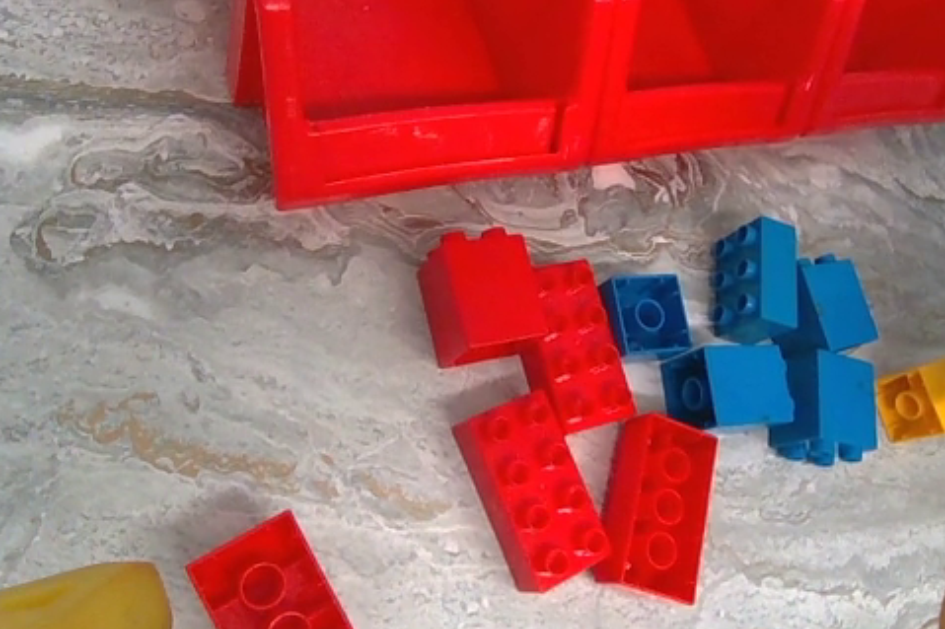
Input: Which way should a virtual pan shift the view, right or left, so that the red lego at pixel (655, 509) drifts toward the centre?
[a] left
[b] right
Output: [b]
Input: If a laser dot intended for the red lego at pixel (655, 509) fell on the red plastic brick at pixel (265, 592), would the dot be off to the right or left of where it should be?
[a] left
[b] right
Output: [a]
